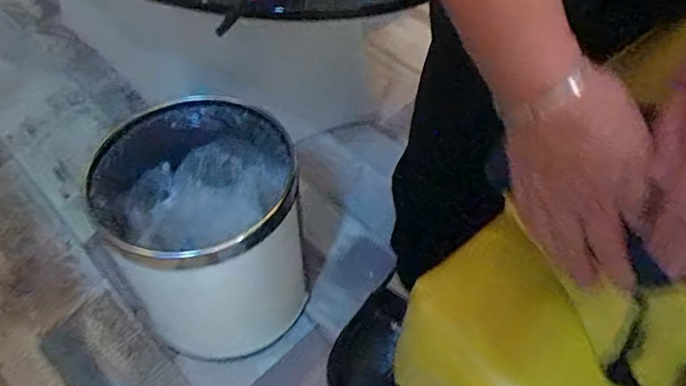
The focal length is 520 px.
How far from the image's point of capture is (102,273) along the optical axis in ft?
2.475

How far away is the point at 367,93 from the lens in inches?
39.16

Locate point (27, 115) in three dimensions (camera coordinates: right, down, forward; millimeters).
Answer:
(-602, -147, 967)

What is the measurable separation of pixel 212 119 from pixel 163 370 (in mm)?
341

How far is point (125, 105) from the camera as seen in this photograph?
98.8 centimetres

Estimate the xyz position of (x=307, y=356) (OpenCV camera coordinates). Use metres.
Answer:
(-0.049, 0.222, 0.701)

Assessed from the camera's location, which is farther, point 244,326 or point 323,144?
point 323,144

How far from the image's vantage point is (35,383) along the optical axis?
650 millimetres

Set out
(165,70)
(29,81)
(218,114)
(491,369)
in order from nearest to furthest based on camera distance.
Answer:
1. (491,369)
2. (218,114)
3. (165,70)
4. (29,81)

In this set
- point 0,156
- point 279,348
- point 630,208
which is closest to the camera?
point 630,208

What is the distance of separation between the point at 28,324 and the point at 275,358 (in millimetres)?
344

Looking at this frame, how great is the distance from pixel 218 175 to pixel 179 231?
78mm

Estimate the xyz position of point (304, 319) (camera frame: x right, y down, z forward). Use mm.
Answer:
(-54, 178, 726)

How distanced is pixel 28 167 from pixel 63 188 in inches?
2.54

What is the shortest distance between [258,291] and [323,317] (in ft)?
0.333

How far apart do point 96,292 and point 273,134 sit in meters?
0.368

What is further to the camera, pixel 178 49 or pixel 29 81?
pixel 29 81

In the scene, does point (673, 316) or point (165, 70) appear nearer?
point (673, 316)

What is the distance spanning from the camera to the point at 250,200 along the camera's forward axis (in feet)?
1.927

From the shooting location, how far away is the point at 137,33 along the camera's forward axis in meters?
0.729

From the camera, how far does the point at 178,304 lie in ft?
2.433

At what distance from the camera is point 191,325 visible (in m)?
0.722

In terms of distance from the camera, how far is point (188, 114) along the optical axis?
2.022 ft
